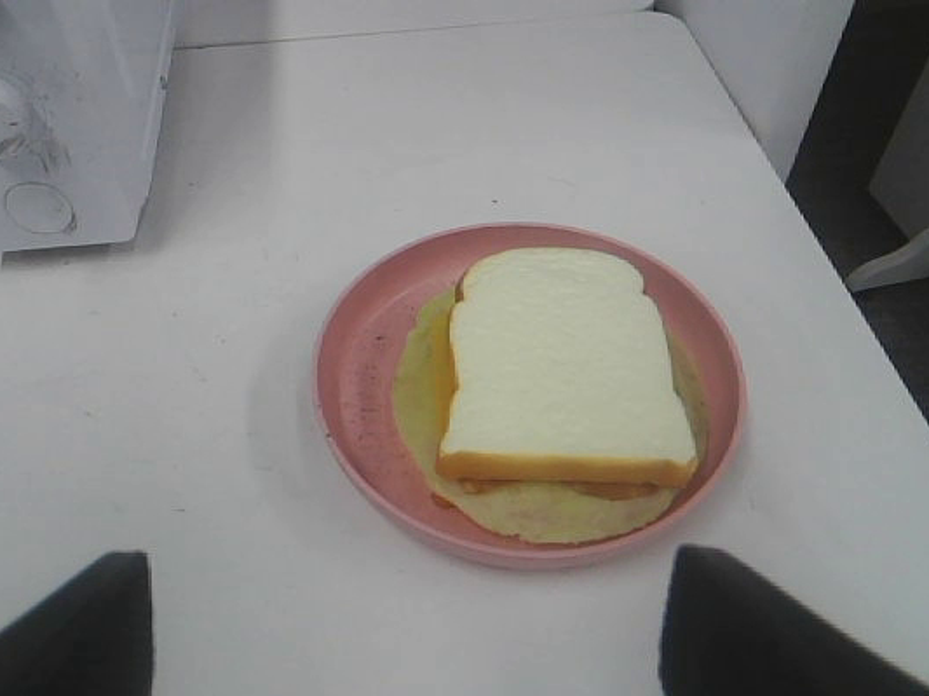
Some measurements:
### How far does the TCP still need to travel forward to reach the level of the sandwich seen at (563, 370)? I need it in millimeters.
268 millimeters more.

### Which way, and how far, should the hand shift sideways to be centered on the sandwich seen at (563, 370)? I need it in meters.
It comes to 0.076 meters to the right.

